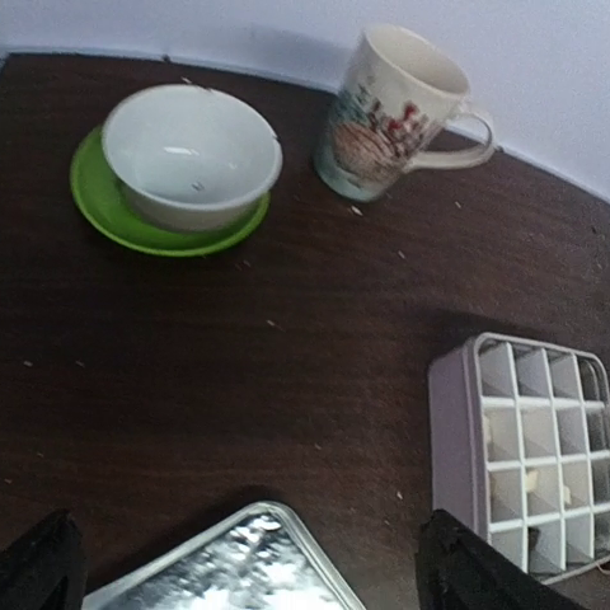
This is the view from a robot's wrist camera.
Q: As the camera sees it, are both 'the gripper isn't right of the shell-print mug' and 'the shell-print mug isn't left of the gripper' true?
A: yes
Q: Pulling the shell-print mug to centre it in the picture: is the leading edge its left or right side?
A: left
